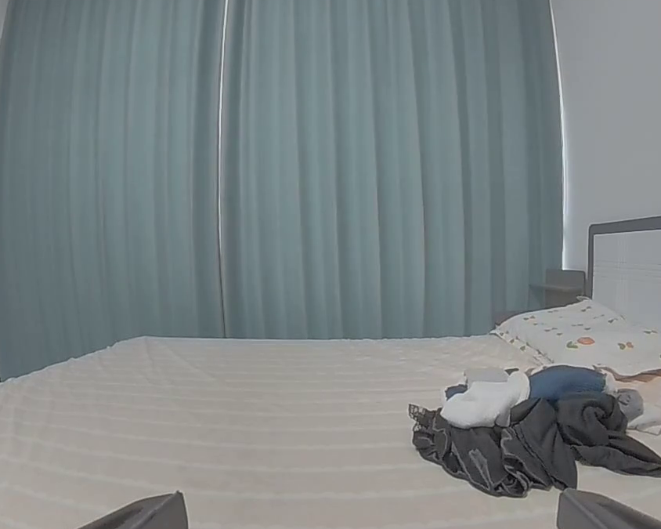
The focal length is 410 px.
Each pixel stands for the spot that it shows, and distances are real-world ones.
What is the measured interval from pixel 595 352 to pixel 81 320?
2.44 meters

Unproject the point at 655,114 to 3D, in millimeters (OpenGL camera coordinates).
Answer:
(1031, 513, -1036)

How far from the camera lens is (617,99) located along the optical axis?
1268 millimetres

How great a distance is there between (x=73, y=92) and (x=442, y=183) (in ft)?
6.95

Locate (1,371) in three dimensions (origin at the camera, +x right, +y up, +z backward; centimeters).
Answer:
(-216.8, -64.7, -220.7)

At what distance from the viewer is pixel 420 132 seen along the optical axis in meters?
1.88

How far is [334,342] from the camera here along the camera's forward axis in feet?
5.24

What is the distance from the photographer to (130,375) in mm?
1137

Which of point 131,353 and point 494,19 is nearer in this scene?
point 131,353

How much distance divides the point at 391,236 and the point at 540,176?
80.8 cm

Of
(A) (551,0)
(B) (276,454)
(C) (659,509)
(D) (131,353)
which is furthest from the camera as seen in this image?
(A) (551,0)

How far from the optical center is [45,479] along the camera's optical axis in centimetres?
53.3

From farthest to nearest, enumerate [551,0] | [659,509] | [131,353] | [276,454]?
1. [551,0]
2. [131,353]
3. [276,454]
4. [659,509]

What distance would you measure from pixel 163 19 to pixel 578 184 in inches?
90.43

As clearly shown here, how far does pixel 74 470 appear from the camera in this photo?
571 millimetres

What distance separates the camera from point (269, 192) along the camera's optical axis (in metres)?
1.97

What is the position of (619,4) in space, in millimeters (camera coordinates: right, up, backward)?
(1042, 1001, -1151)

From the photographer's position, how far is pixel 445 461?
57.3 cm

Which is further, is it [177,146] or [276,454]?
[177,146]

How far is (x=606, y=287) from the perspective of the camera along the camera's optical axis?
134.9cm

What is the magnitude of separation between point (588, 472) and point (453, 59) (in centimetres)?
190.8

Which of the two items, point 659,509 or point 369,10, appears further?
point 369,10

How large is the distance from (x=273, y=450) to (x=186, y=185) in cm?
165.4
